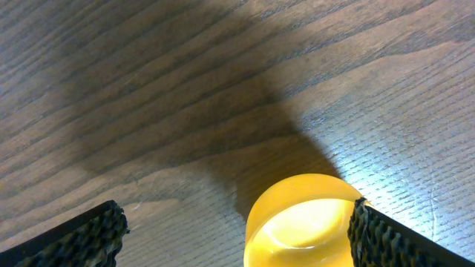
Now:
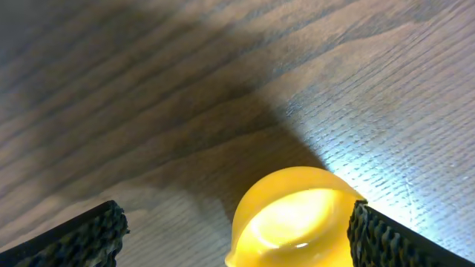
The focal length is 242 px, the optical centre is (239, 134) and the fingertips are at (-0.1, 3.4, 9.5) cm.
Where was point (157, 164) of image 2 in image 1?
[194, 158]
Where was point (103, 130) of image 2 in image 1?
[145, 123]
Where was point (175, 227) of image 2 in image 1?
[203, 218]
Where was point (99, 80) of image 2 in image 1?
[147, 76]
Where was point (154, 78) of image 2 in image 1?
[198, 78]
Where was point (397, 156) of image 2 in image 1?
[424, 171]
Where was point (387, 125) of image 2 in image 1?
[416, 140]
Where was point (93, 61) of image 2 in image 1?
[143, 58]
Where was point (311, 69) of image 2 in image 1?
[347, 80]
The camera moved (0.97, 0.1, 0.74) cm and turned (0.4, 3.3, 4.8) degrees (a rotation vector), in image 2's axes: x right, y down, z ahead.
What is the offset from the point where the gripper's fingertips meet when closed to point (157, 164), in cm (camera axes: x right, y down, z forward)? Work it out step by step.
Same point in image 1: (194, 158)
Lens distortion: small
With the camera's turn undone = (194, 158) rotated by (-0.4, -3.3, -4.8) degrees = (182, 164)
Parallax in x = 182 - 157 = 25 px
Pixels from centre = 182 - 239 = -57 px
Depth = (focal length · move right - pixels from centre · move ahead) / parallax = (242 · 0.97 - (-57) · 0.74) / 25 = (234.74 - (-42.18)) / 25 = 276.92 / 25 = 11.1 cm
Right of the camera = (x - centre x) · depth / focal length = (157 - 239) · 11.1 / 242 = -3.8 cm
Down from the camera = (y - centre y) · depth / focal length = (164 - 134) · 11.1 / 242 = 1.4 cm
Offset = (right, down, depth) - fingertips = (-3.8, 1.4, 11.1) - (-0.1, 3.4, 9.5) = (-3.7, -2.0, 1.6) cm
If I closed now, would that point be between the fingertips? no
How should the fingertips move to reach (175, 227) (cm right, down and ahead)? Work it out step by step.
Same point in image 1: (203, 218)
Lens distortion: small
With the camera's turn undone = (203, 218) rotated by (-0.4, -3.3, -4.8) degrees = (196, 224)
Parallax in x = 196 - 175 = 21 px
Pixels from centre = 196 - 239 = -43 px
Depth = (focal length · move right - pixels from centre · move ahead) / parallax = (242 · 0.97 - (-43) · 0.74) / 21 = (234.74 - (-31.82)) / 21 = 266.56 / 21 = 12.7 cm
Right of the camera = (x - centre x) · depth / focal length = (175 - 239) · 12.7 / 242 = -3.4 cm
Down from the camera = (y - centre y) · depth / focal length = (227 - 134) · 12.7 / 242 = 4.9 cm
Offset = (right, down, depth) - fingertips = (-3.4, 4.9, 12.7) - (-0.1, 3.4, 9.5) = (-3.3, 1.5, 3.2) cm
If I closed now, would that point be between the fingertips? no
